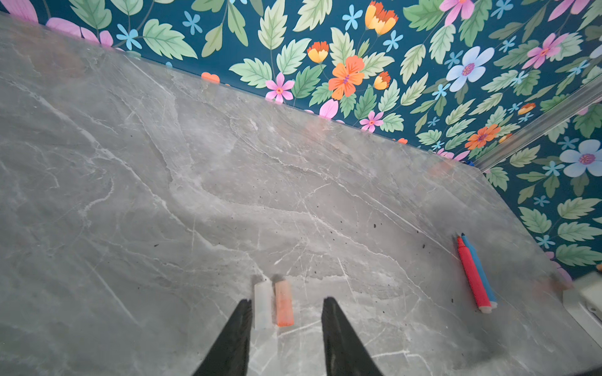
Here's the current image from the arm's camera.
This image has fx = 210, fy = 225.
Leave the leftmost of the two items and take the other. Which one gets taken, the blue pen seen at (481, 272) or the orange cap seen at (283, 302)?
the blue pen

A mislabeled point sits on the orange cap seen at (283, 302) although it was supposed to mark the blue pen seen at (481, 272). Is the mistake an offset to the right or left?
left

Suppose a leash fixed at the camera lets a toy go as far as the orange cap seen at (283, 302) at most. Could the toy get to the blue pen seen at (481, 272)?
no

